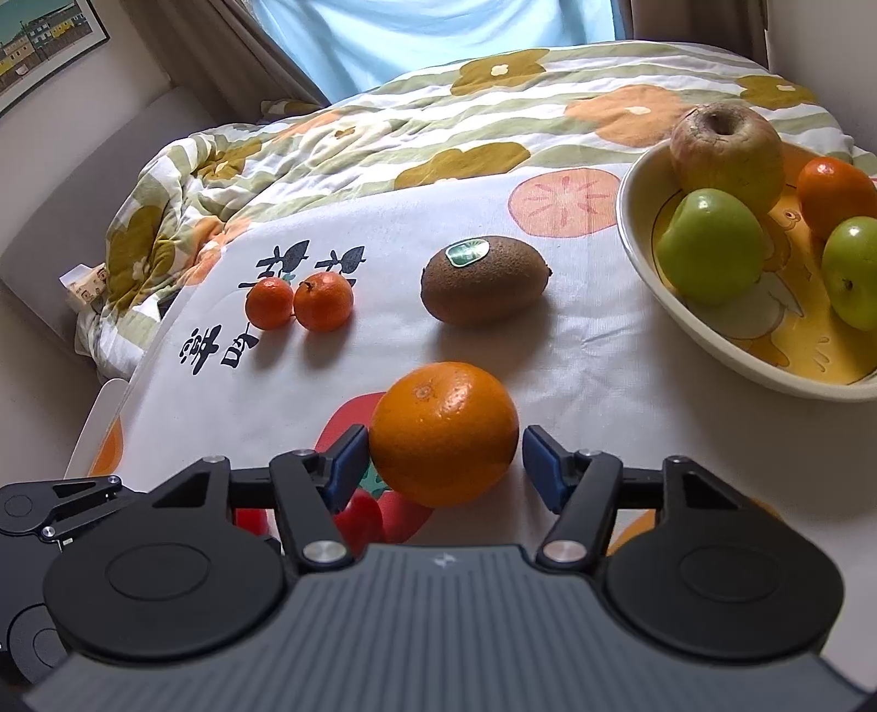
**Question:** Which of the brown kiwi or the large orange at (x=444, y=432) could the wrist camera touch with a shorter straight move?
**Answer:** the large orange

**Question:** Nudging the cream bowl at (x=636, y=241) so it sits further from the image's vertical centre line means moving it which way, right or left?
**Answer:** right

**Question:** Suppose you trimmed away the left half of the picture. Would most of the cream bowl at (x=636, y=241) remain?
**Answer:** yes

